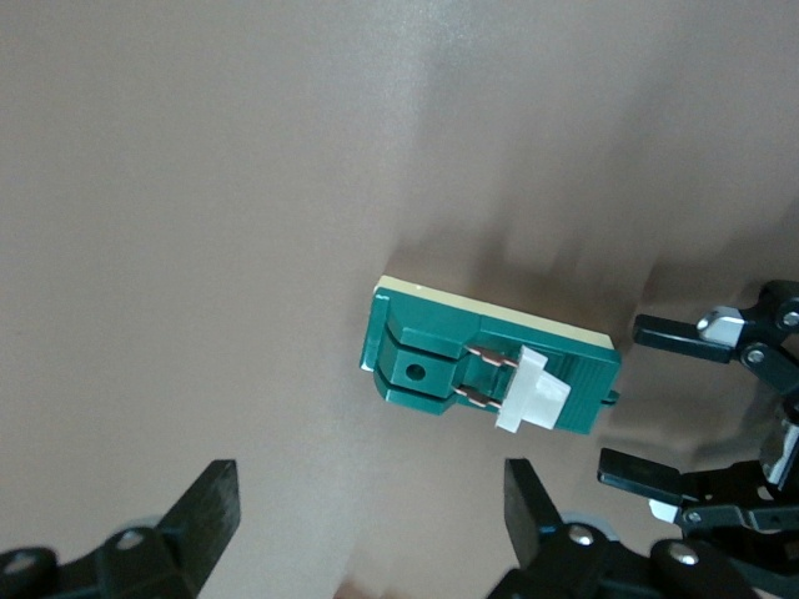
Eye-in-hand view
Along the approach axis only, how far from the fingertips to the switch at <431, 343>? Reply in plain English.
The switch at <431, 343> lies ahead of the gripper tips, along the gripper axis, by 4.6 cm.
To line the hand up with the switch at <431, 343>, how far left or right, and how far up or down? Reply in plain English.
In its own frame, the gripper should go toward the switch at <431, 343> by 2.3 cm to the right and 3.7 cm up.
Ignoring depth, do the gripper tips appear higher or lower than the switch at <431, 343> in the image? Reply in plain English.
The gripper tips are lower in the image.
